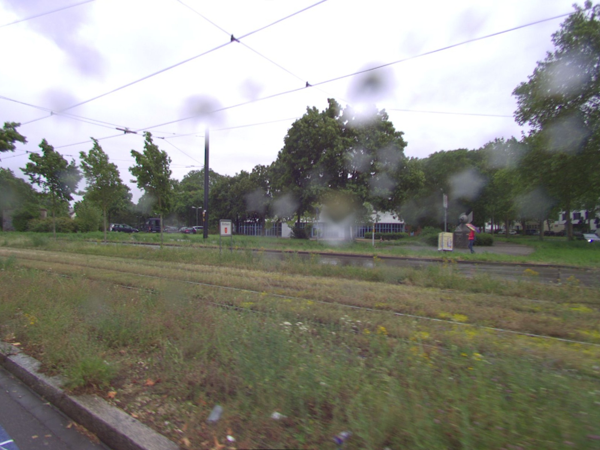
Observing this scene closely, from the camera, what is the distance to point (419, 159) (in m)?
33.8

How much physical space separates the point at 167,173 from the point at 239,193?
29.0 meters

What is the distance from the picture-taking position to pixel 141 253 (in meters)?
17.5

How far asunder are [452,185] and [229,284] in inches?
1915

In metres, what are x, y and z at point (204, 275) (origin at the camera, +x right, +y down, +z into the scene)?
(-2.83, 1.45, 10.85)

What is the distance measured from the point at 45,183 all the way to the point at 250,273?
68.0 feet

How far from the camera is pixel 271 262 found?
43.6ft

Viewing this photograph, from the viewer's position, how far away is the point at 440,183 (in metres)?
51.7

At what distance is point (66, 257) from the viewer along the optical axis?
17.0 m

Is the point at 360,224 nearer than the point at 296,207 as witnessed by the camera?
No

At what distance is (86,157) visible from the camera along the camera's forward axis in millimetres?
21383

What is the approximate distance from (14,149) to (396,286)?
11819 mm

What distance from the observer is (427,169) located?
182 feet

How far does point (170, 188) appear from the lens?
20.4 meters

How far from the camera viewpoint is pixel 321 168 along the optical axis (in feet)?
100

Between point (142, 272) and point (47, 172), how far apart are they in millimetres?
18476

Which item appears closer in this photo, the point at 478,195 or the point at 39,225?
the point at 39,225

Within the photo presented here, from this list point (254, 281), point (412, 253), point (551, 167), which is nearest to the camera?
point (254, 281)

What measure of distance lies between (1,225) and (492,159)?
259 feet

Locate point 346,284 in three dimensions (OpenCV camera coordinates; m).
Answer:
(1.19, 1.48, 9.79)

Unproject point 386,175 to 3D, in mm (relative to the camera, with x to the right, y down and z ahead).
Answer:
(6785, -3779, 30144)

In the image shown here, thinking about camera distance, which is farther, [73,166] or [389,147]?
[389,147]

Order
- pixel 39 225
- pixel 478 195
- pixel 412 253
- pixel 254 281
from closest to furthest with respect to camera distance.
pixel 254 281 → pixel 412 253 → pixel 39 225 → pixel 478 195
